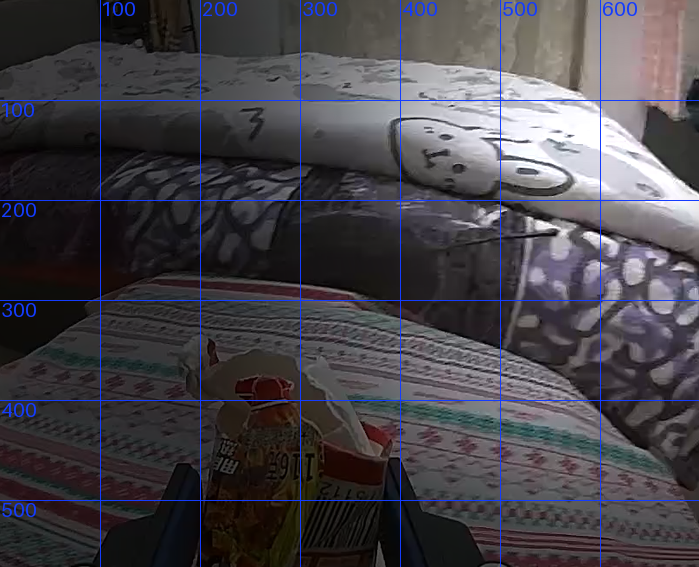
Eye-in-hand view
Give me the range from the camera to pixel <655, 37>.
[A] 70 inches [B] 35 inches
A
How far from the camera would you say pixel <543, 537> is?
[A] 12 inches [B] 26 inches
A
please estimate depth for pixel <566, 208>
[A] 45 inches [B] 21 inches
B
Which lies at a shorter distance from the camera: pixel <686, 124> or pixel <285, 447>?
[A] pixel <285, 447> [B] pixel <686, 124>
A
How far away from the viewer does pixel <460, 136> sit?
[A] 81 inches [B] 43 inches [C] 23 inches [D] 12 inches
C
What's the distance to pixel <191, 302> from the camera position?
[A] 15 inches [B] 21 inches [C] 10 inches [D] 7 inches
B
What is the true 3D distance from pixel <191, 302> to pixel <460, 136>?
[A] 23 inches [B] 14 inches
B
